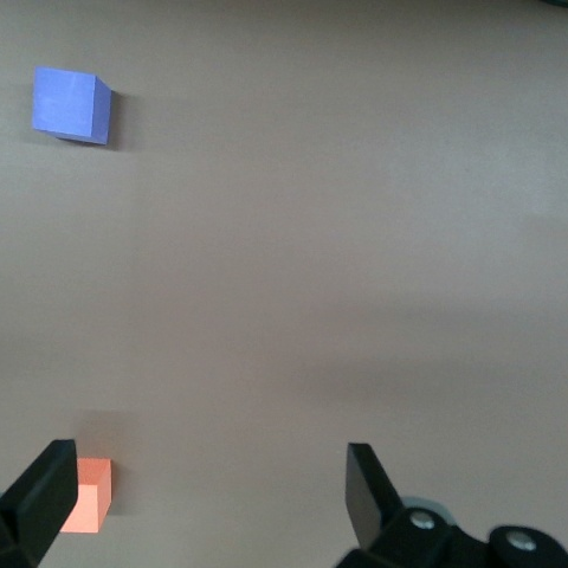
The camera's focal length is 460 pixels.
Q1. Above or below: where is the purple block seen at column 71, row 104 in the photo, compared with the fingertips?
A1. The purple block seen at column 71, row 104 appears above the fingertips in the photo.

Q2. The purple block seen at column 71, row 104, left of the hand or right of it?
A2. I'd say left.

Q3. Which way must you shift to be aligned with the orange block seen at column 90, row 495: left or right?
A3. From what I can see, left.

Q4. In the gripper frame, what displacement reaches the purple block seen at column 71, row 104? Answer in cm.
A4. It's 16.1 cm left, 20.5 cm up and 31.8 cm forward.

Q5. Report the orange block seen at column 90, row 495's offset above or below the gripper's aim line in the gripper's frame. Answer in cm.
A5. Move the gripper 22.7 cm down.

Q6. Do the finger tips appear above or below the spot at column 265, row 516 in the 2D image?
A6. In the 2D image, the finger tips are above the spot at column 265, row 516.

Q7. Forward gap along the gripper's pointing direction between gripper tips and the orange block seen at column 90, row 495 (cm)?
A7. 34.7 cm forward.

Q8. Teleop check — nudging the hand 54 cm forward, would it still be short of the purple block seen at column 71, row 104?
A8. No.

